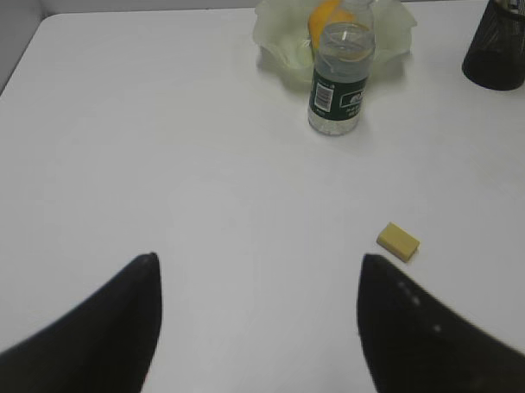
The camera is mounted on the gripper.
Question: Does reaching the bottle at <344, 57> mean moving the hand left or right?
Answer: I'm going with right.

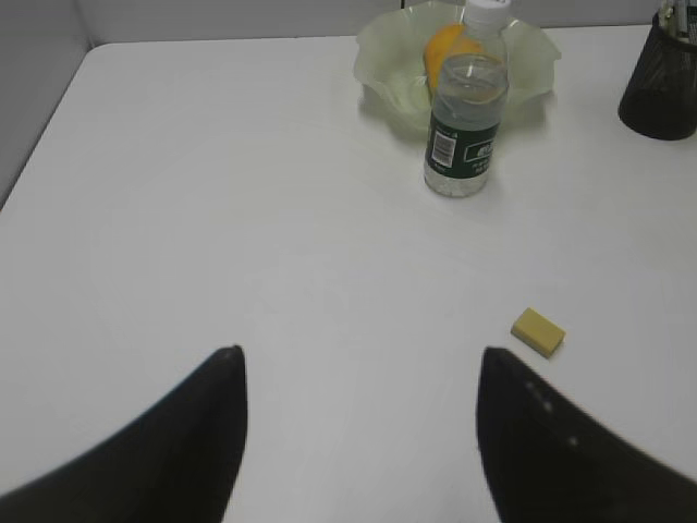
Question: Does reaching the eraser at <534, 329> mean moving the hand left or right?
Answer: I'm going with right.

